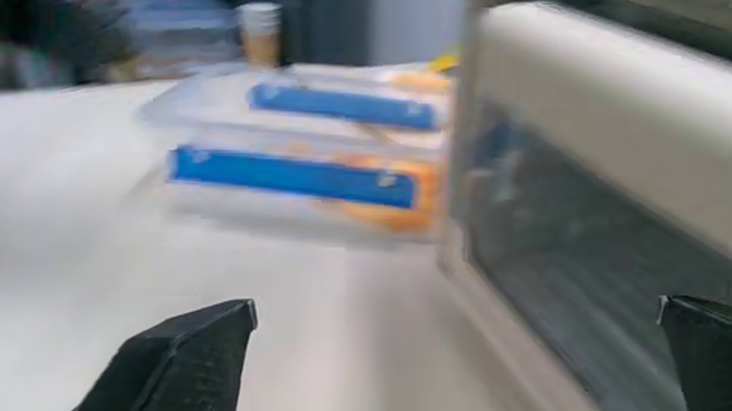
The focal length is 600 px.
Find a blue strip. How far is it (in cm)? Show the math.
Location: (302, 177)
Endpoints: (172, 162), (416, 191)
Size in pixels = √((416 − 172)² + (191 − 162)²) = 246 px
Physical size ≈ 14.9 cm
Depth = focal length × physical size / size in pixels = 600 × 14.9 / 246 = 36.3 cm
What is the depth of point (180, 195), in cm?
42.5
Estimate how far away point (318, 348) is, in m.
0.293
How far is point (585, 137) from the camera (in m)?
0.161
